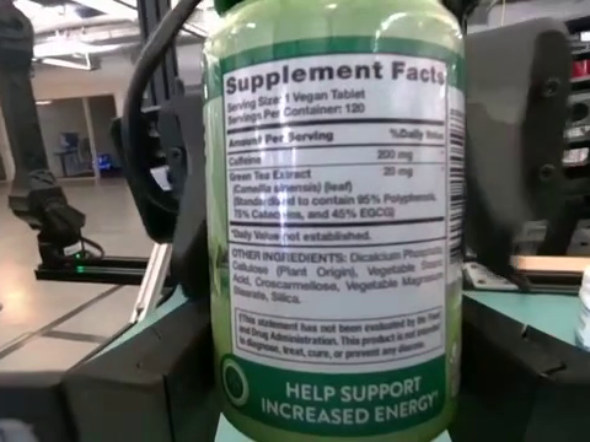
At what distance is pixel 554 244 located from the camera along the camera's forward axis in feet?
8.347

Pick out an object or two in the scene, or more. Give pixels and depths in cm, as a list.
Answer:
- green-and-white label [336,209]: 6.3 cm

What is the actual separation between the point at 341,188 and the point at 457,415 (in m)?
0.053

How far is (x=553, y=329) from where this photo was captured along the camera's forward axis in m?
0.409

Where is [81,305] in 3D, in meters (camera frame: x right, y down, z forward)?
(-1.364, 0.538, 2.482)

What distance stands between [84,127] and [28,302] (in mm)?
2370

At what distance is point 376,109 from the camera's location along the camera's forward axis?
0.062 meters

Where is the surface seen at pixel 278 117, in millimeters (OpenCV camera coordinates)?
(-3, -17, 64)

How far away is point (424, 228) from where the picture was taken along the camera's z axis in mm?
66

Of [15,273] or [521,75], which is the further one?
[15,273]

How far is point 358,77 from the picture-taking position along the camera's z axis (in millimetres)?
62

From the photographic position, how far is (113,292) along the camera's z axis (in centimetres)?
265.7

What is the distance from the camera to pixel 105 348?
0.419m

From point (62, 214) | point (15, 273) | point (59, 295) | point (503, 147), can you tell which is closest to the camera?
point (503, 147)

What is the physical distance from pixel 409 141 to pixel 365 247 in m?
0.018

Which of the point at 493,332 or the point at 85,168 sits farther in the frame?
the point at 85,168

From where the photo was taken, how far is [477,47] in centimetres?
11.3

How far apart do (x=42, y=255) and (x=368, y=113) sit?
28.25 inches
